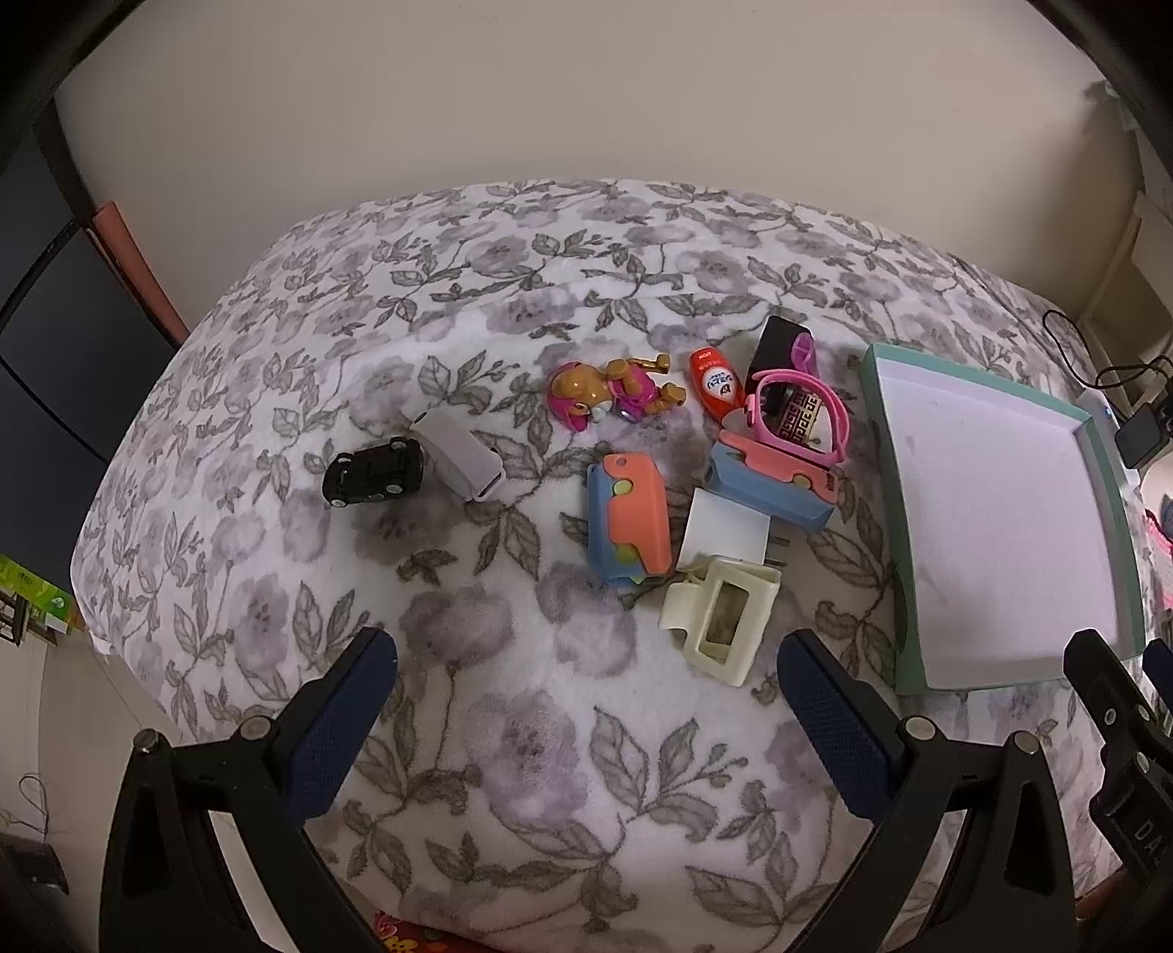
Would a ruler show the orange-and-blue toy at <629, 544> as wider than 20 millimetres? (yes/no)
Yes.
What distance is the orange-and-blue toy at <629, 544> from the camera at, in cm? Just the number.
22.2
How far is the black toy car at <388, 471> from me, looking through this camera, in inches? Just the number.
9.8
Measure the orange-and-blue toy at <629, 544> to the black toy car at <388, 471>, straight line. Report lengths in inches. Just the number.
5.8
